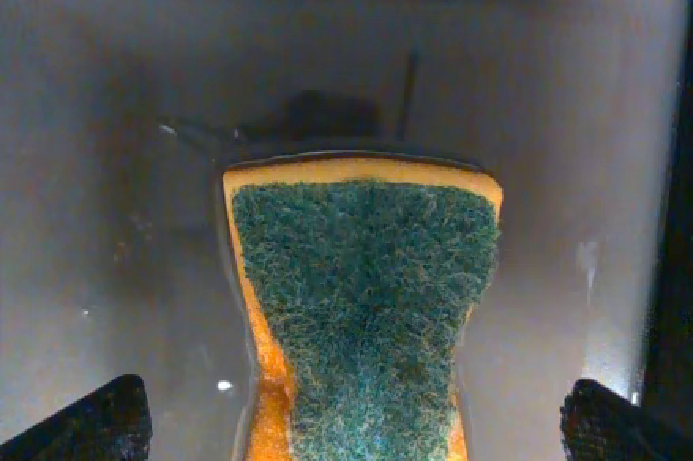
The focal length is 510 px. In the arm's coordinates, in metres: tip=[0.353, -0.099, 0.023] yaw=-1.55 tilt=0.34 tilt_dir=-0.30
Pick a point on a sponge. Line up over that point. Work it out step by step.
Sponge: at (365, 231)
Spot straight below the gripper: (350, 395)
Gap right in the picture ≈ 0.003 m
Gap up in the picture ≈ 0.032 m
Picture right, in the arm's axes = (cos(yaw), sin(yaw)) = (cos(-1.55), sin(-1.55)) = (0.021, -1.000)
Picture up, in the arm's axes = (-sin(yaw), cos(yaw)) = (1.000, 0.021)
Move = gap right × picture right + gap up × picture up = 0.003 × (0.021, -1.000) + 0.032 × (1.000, 0.021) = (0.032, -0.002) m
Target = tip + move = (0.353, -0.099) + (0.032, -0.002) = (0.385, -0.101) m
Distance to move = √(0.032² + (-0.002)²) = 0.032 m
Lined up to begin with (within 0.02 m)? 0.032 ≥ 0.02, so no
